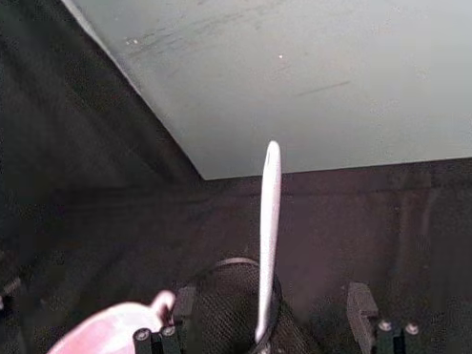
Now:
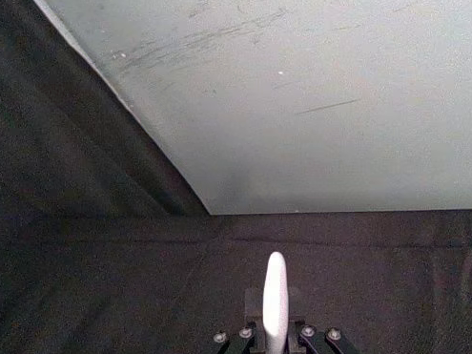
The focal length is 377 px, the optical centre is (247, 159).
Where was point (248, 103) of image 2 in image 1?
[250, 86]
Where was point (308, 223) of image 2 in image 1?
[300, 179]
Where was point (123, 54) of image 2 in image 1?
[135, 41]
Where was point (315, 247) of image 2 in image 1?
[305, 197]
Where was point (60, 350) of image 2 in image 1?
[80, 294]
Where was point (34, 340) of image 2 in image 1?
[56, 288]
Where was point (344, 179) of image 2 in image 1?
[340, 159]
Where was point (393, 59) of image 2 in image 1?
[382, 43]
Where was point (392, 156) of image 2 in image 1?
[383, 136]
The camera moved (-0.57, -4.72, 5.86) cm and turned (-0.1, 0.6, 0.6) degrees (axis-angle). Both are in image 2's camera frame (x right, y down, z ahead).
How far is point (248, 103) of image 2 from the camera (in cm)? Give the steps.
In image 1: (250, 86)
Lens distortion: small
Without the rotation = (250, 86) rotated by (0.1, -0.6, -0.6) degrees = (245, 85)
Shift in y = 85 − 103 = -18 px
Pixels from centre = 85 − 159 = -74 px
Depth = (focal length × move down − pixels from centre × move ahead) / shift = (377 × (-4.72) − (-74) × 5.86) / (-18) = (-1779.44 − (-433.64)) / (-18) = -1345.8 / (-18) = 74.8 cm
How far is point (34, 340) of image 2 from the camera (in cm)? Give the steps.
In image 1: (56, 288)
Lens distortion: small
Without the rotation = (56, 288) rotated by (0.1, -0.6, -0.6) degrees = (52, 290)
Shift in y = 290 − 340 = -50 px
Pixels from centre = 290 − 159 = 131 px
Depth = (focal length × move down − pixels from centre × move ahead) / shift = (377 × (-4.72) − 131 × 5.86) / (-50) = (-1779.44 − 767.66) / (-50) = -2547.1 / (-50) = 50.9 cm
